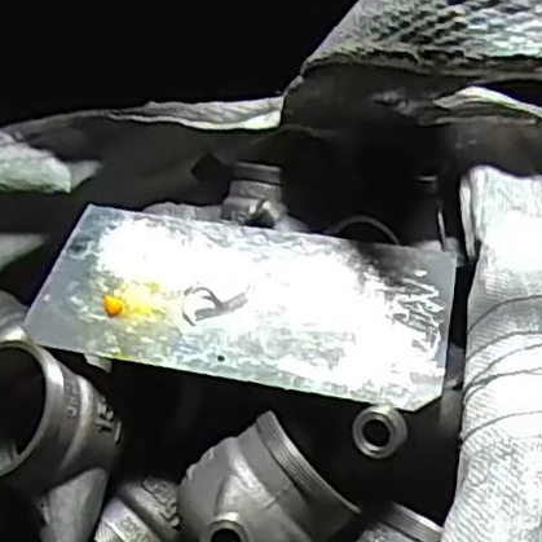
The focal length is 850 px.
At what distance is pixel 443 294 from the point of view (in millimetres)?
512

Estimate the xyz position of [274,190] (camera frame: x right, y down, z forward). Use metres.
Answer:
(0.003, -0.059, 0.633)

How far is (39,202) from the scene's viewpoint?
0.80m

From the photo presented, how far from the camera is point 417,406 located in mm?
456

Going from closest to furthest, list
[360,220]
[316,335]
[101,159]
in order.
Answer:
[316,335] < [360,220] < [101,159]

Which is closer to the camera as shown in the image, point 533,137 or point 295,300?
point 295,300

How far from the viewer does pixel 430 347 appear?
1.584 feet

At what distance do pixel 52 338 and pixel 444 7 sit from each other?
0.28 metres

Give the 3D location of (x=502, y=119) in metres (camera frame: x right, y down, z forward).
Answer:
(0.159, -0.104, 0.594)

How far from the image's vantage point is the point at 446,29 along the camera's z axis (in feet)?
1.39

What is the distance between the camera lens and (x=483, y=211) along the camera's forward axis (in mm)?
534

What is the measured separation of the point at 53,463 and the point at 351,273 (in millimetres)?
210

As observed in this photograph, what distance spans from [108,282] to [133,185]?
0.25 meters

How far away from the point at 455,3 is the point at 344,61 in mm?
84

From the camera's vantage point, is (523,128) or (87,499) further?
(523,128)

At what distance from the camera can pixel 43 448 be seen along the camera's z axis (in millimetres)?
469

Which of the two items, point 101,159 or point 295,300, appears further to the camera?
point 101,159

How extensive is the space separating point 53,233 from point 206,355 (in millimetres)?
396

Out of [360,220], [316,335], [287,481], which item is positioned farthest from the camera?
[360,220]

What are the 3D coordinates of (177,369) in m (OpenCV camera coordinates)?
(-0.052, 0.055, 0.475)

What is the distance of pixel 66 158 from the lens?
78.2cm

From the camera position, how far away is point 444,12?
42.3 cm

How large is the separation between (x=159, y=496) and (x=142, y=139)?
0.33 meters
